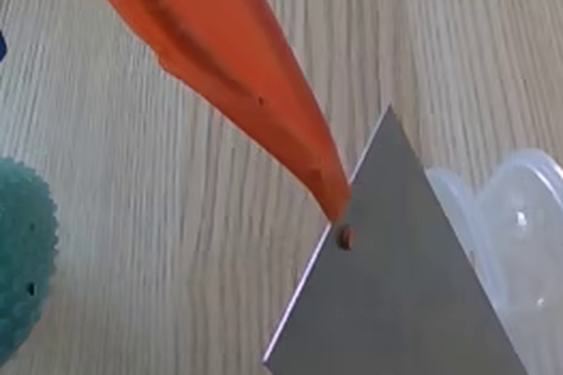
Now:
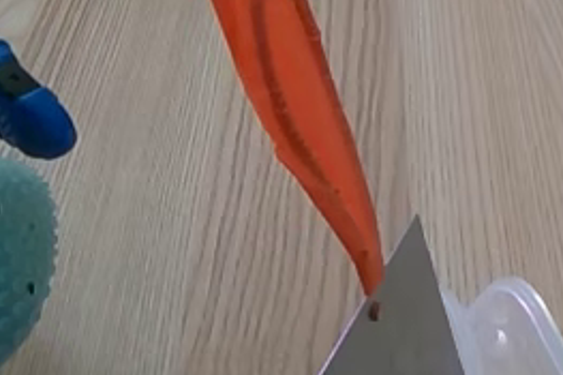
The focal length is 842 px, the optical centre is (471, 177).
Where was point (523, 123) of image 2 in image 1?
out of view
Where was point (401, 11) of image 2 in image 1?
out of view
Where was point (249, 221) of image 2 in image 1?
hidden
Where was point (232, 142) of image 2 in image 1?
hidden
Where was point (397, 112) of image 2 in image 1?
out of view
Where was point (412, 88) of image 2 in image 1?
out of view
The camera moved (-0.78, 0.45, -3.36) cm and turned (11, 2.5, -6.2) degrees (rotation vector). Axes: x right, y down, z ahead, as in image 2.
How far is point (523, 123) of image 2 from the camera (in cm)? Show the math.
In image 1: out of view, so can't triangulate
Depth ≈ 41.1 cm
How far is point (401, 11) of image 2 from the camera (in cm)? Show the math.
In image 1: out of view, so can't triangulate
Depth ≈ 45.3 cm
